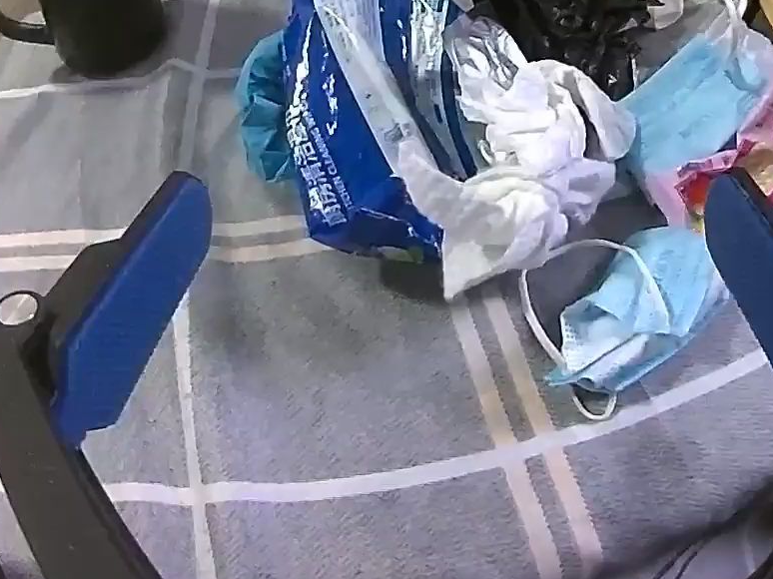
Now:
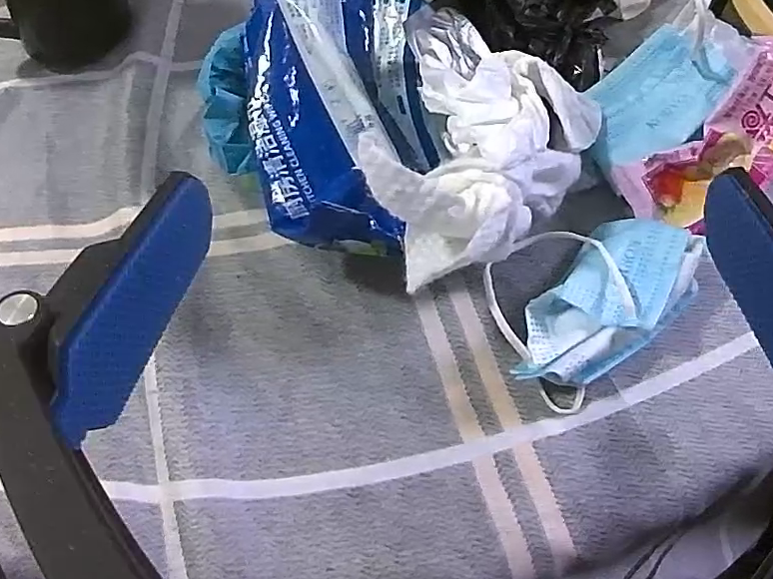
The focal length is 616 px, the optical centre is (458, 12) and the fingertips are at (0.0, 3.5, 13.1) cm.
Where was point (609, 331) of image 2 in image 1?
[642, 339]
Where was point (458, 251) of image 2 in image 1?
[495, 258]
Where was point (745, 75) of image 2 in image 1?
out of view
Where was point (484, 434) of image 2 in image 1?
[516, 440]
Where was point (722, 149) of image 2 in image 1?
[754, 158]
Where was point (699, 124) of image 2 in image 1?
[732, 133]
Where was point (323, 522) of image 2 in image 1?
[353, 526]
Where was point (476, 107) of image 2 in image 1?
[514, 116]
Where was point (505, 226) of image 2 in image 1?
[542, 233]
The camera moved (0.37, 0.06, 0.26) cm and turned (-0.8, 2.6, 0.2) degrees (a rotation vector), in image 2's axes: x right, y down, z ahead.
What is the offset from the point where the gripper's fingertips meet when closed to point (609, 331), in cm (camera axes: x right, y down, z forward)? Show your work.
In image 1: (642, 339)
Lens distortion: too large to triangulate
Depth by eye ≈ 19.2 cm
Right of the camera ≈ 5.3 cm
Down from the camera ≈ 11.3 cm
Offset = (right, down, depth) - fingertips = (5.3, 11.3, 19.2) - (0.0, 3.5, 13.1) = (5.3, 7.8, 6.1) cm
If I closed now, would that point be between the fingertips? no
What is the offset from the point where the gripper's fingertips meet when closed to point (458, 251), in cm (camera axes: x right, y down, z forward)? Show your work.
In image 1: (495, 258)
Lens distortion: too large to triangulate
Depth by eye ≈ 19.0 cm
Right of the camera ≈ 0.0 cm
Down from the camera ≈ 7.8 cm
Offset = (right, down, depth) - fingertips = (0.0, 7.8, 19.0) - (0.0, 3.5, 13.1) = (0.0, 4.3, 5.9) cm
If I closed now, would that point be between the fingertips? no
